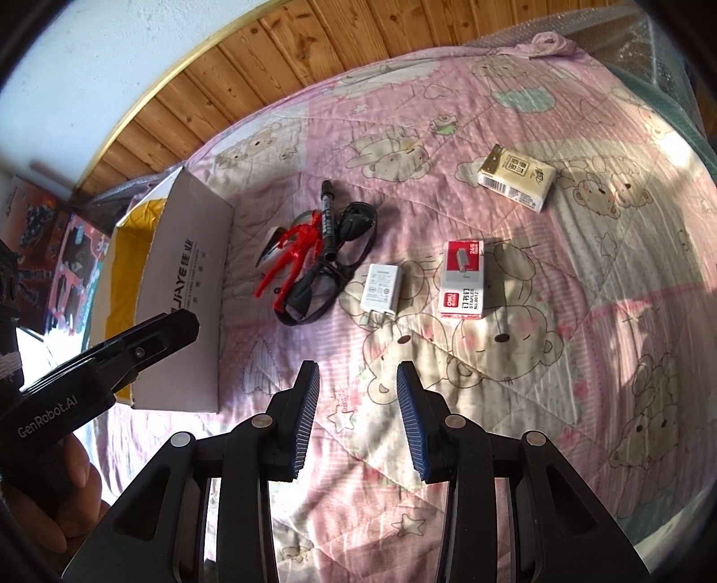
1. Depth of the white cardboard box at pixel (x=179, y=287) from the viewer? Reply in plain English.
The white cardboard box at pixel (x=179, y=287) sits about 27.6 cm away.
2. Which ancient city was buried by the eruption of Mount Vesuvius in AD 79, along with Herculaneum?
Pompeii
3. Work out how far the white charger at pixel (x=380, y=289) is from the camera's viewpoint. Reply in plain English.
24.7 cm, roughly.
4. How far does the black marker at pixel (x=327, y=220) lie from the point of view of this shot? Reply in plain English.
I'd estimate 27.7 cm.
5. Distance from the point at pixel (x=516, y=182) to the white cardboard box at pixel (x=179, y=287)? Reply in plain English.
approx 38.1 cm
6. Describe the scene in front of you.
A pink quilt with cartoon bears is spread out beside a wall with wood panelling, and several small items are scattered across it. An open box with a yellow interior stands on the left, and sunlight falls across the right side. Black gripper jaws reach in from the bottom, and a hand holds another black device at the left.
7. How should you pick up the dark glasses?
Gently by the frame, avoiding the lenses.
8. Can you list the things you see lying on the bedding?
I see an open cardboard box, a red figure, a black marker, a pair of dark glasses, a white charger, a red and white box and a small beige box.
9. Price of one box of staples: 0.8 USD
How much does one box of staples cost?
One box of staples costs 0.8 USD.
